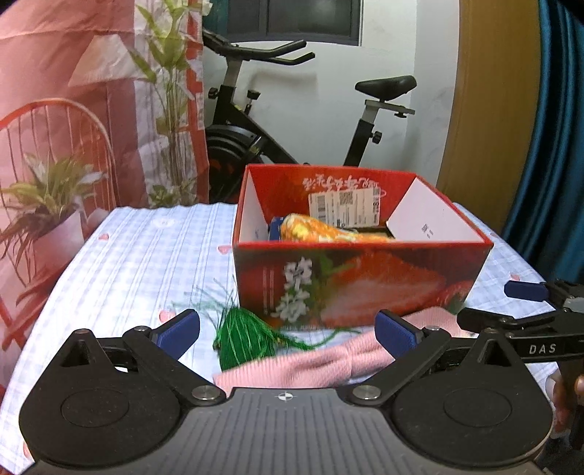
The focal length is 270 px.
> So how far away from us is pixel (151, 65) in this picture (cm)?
The depth is 56.9 cm.
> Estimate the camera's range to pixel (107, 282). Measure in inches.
Approximately 14.2 in.
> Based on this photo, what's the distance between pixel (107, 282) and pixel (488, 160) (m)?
Somewhere around 1.017 m.
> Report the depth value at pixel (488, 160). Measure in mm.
Approximately 656 mm.
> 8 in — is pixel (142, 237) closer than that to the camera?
No.
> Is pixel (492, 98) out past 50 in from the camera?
No.
